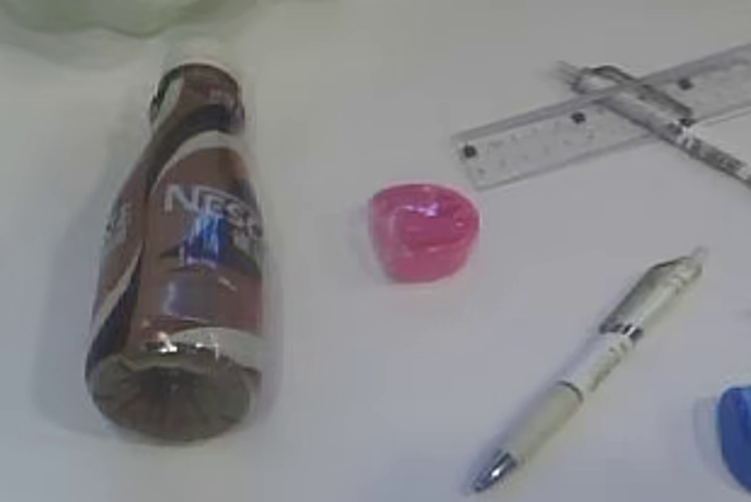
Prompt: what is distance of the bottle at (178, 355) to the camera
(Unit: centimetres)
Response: 37.2 cm

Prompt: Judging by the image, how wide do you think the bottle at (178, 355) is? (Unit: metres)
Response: 0.056 m

